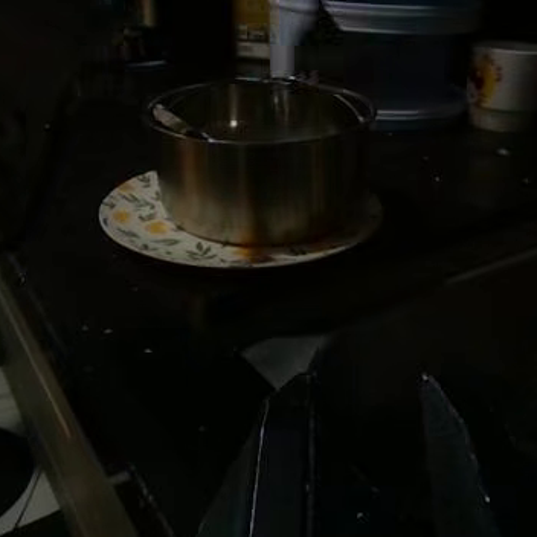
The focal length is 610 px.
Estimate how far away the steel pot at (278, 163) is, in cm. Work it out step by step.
Physical size ≈ 13.3 cm
Edge pixels: (156, 163), (363, 163)
Apparent size = 363 - 156 = 207 px
Distance = focal length · physical size / apparent size = 610 · 13.3 / 207 = 39.2 cm
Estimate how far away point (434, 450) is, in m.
0.10
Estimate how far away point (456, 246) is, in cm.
45.1
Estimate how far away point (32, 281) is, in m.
0.36
